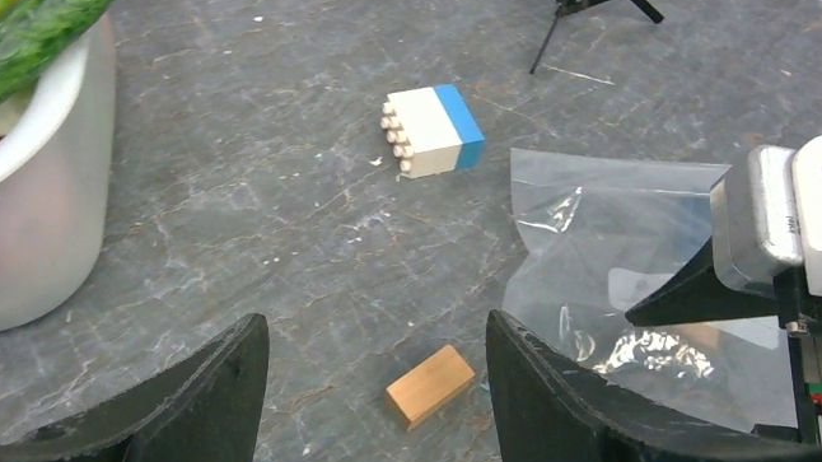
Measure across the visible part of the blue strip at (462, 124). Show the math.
Physical size ~ 6.9 cm
Edge pixels: (451, 84), (473, 164)
Size in pixels = sqrt((473 - 451)**2 + (164 - 84)**2) = 83 px
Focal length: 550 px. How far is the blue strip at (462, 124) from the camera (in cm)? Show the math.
Distance from the camera = focal length * physical size / size in pixels = 550 * 6.9 / 83 = 45.7 cm
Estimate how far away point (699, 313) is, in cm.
28.5
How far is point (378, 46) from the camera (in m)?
0.516
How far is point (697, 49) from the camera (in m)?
0.566
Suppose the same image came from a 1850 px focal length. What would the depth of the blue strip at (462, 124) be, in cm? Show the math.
Distance from the camera = focal length * physical size / size in pixels = 1850 * 6.9 / 83 = 153.8 cm
